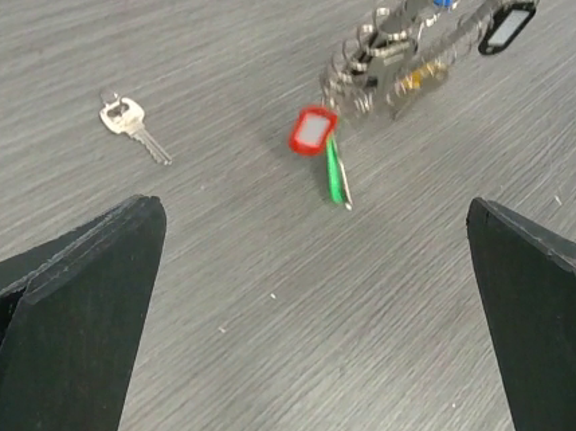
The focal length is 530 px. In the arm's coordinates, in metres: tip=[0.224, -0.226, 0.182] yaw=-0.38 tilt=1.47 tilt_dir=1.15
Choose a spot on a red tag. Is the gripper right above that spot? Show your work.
Red tag: pixel (316, 122)
Where the gripper would land: (215, 343)
Offset right in the image ≈ 0.039 m
Offset up in the image ≈ 0.119 m
Image right, in the arm's axes = (cos(yaw), sin(yaw)) = (cos(-0.38), sin(-0.38)) = (0.929, -0.371)
Image up, in the arm's axes = (-sin(yaw), cos(yaw)) = (0.371, 0.929)
Move = offset right × image right + offset up × image up = 0.039 × (0.929, -0.371) + 0.119 × (0.371, 0.929) = (0.080, 0.096) m
New position = tip + move = (0.224, -0.226) + (0.080, 0.096) = (0.304, -0.130) m
Distance to move = √(0.080² + 0.096²) = 0.125 m
Lined up (within 0.02 m)? 0.125 ≥ 0.02, so no
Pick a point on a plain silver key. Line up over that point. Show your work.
Plain silver key: pixel (121, 116)
Where the gripper would land: (215, 343)
Offset right in the image ≈ -0.073 m
Offset up in the image ≈ 0.128 m
Image right, in the arm's axes = (cos(yaw), sin(yaw)) = (cos(-0.38), sin(-0.38)) = (0.929, -0.371)
Image up, in the arm's axes = (-sin(yaw), cos(yaw)) = (0.371, 0.929)
Move = offset right × image right + offset up × image up = -0.073 × (0.929, -0.371) + 0.128 × (0.371, 0.929) = (-0.020, 0.146) m
New position = tip + move = (0.224, -0.226) + (-0.020, 0.146) = (0.204, -0.080) m
Distance to move = √((-0.020)² + 0.146²) = 0.147 m
Lined up before the move (within 0.02 m)? 0.147 ≥ 0.02, so no
